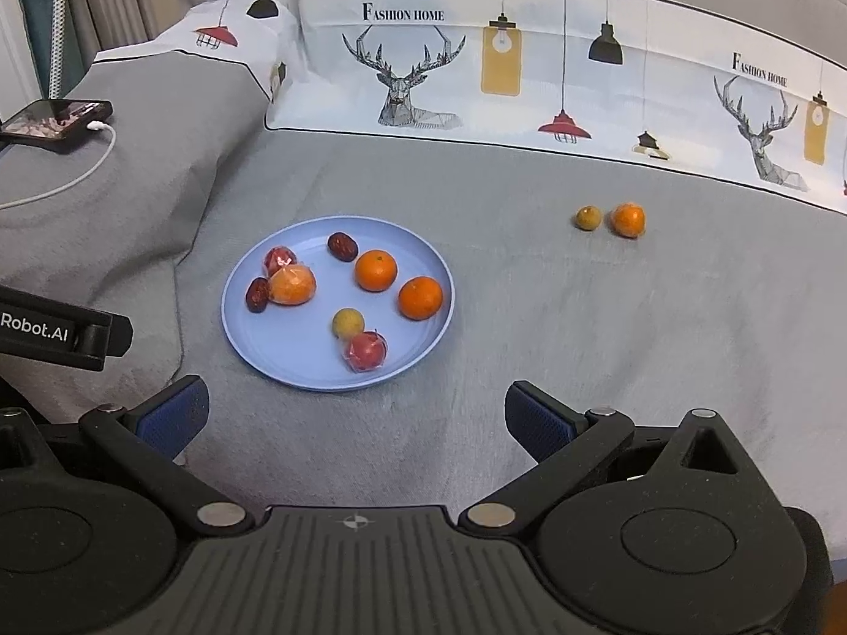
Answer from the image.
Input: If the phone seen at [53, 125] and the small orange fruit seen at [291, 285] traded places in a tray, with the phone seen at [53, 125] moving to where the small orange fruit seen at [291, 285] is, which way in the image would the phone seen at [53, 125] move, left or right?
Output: right
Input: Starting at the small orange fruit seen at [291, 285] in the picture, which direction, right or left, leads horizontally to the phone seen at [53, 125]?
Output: left
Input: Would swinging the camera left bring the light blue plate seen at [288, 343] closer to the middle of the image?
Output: yes
